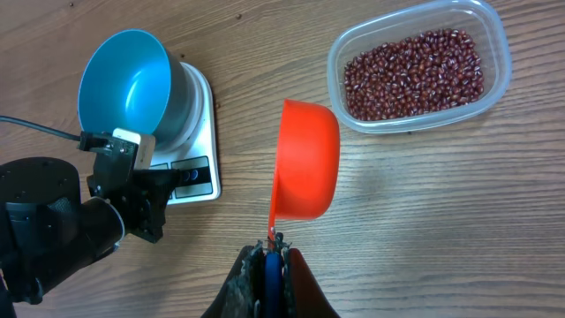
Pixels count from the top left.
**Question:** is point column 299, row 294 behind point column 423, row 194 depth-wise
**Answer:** no

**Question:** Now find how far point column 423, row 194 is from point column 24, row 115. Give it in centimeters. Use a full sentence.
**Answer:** The direct distance between point column 24, row 115 and point column 423, row 194 works out to 79.1 cm.

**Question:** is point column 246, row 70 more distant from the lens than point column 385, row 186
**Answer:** yes

